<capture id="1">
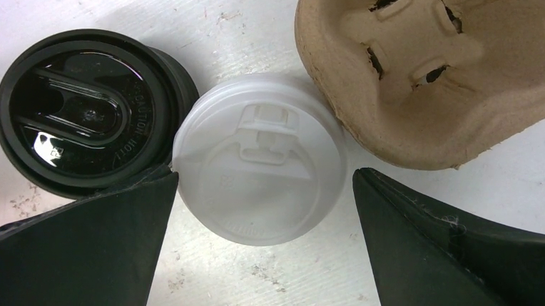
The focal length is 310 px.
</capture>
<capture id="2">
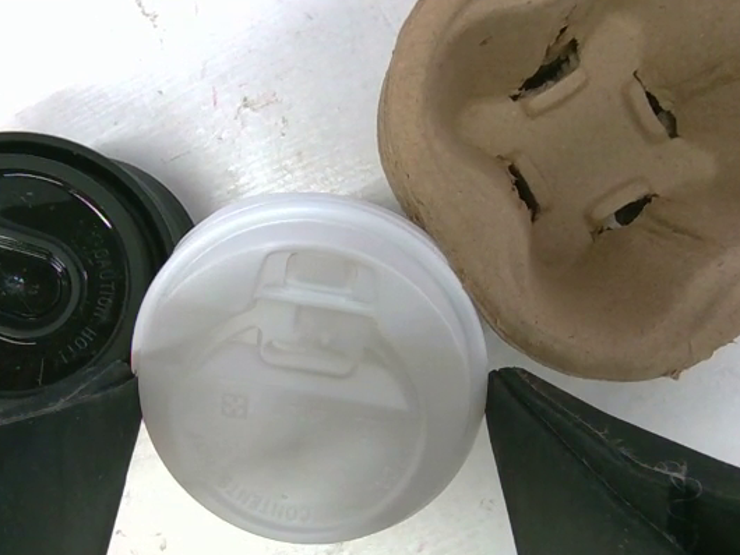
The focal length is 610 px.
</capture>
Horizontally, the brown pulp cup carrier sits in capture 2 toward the right.
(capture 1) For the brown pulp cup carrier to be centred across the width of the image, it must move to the left.
